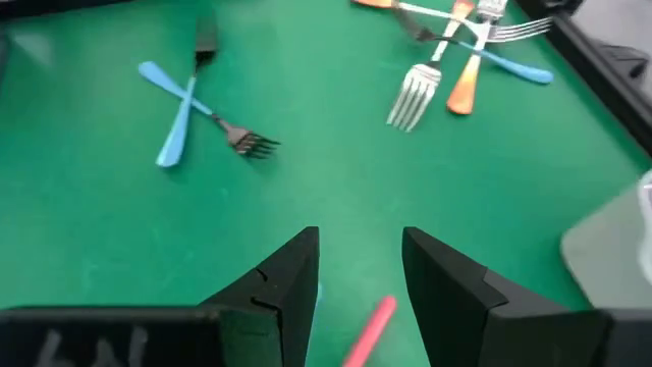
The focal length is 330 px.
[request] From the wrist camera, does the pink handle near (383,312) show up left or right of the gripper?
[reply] Easy: right.
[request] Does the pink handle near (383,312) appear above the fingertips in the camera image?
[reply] No.
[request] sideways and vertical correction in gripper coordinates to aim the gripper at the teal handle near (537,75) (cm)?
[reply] The gripper should go 19.4 centimeters right and 4.3 centimeters up.
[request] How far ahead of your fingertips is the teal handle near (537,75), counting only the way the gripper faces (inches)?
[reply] 9.7 inches forward.
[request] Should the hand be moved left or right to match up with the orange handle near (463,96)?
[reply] Hmm, right.
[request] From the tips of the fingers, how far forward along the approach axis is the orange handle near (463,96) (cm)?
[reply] 22.1 centimeters forward.
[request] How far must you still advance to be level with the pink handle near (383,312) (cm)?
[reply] About 7.2 centimeters.
